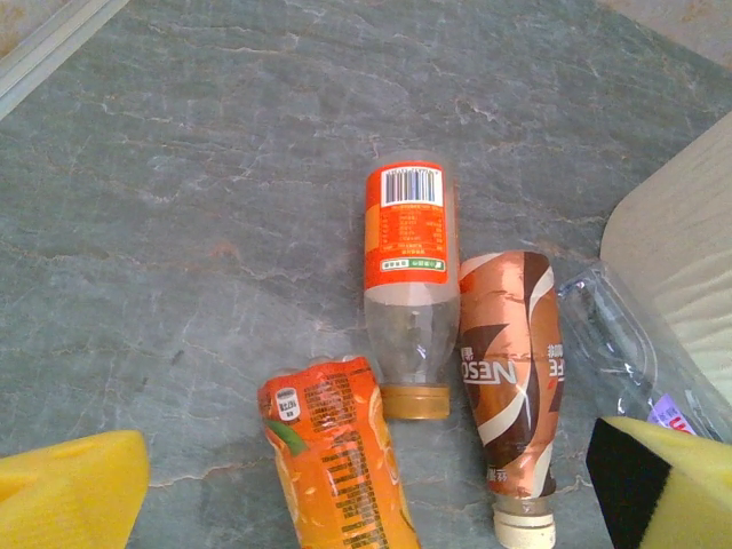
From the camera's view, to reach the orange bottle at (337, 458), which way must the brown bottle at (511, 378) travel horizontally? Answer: left
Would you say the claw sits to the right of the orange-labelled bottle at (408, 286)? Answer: no
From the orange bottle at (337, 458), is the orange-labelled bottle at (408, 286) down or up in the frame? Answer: up
